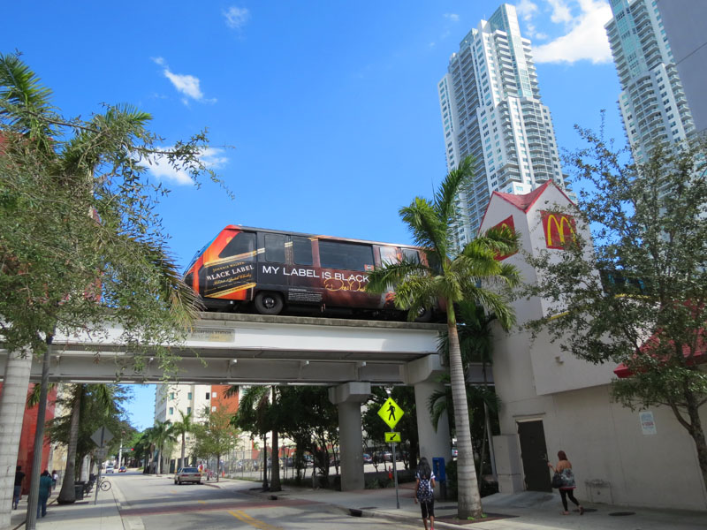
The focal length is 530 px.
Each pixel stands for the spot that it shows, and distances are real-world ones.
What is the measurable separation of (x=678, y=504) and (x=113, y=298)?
12528 mm

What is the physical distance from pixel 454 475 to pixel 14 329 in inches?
561

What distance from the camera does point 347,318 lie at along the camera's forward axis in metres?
19.4

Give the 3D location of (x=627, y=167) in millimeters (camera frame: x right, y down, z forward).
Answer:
(5556, -1984, 10836)

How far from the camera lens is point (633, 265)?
995 centimetres

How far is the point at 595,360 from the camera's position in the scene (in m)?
10.9

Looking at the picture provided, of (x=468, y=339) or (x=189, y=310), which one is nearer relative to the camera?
(x=189, y=310)

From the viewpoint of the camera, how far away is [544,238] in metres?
17.3

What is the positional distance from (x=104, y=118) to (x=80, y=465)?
138ft

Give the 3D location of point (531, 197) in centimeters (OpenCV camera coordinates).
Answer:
(599, -228, 1795)

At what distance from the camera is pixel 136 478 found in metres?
66.8

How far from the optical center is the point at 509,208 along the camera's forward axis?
60.0 feet

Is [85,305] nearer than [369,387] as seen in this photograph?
Yes

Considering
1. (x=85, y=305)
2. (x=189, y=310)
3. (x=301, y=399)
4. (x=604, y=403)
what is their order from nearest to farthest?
1. (x=85, y=305)
2. (x=189, y=310)
3. (x=604, y=403)
4. (x=301, y=399)

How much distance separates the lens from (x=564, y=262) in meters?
11.2

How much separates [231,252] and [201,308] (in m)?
1.98

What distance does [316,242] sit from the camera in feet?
61.1

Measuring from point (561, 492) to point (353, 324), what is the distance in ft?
26.1

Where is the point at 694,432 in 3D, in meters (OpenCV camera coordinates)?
(6.33, 3.11, 9.91)

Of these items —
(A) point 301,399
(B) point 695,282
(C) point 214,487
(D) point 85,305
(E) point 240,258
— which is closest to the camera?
(D) point 85,305

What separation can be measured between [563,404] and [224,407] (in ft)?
147

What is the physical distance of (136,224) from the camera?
8164 millimetres

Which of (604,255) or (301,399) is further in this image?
(301,399)
